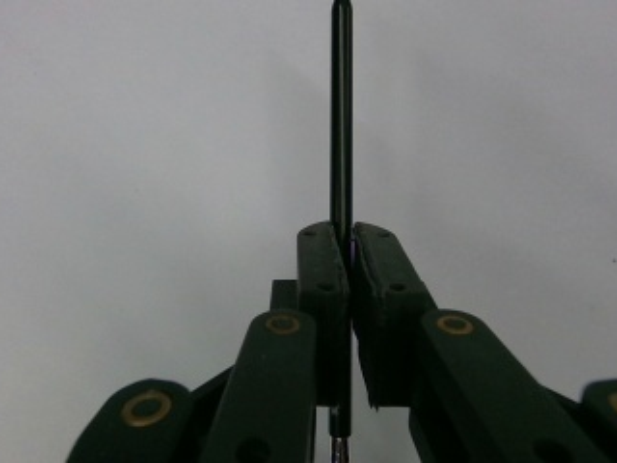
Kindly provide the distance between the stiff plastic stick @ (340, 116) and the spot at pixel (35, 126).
127 millimeters
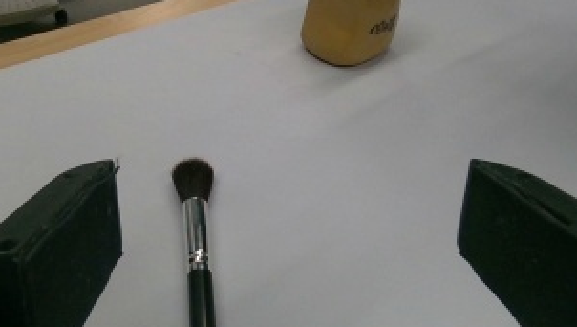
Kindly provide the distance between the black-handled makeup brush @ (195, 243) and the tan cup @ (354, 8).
224 millimeters
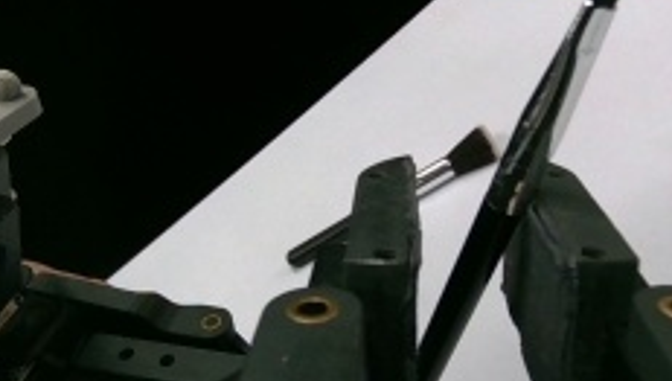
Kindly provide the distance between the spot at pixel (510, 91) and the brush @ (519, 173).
356 millimeters
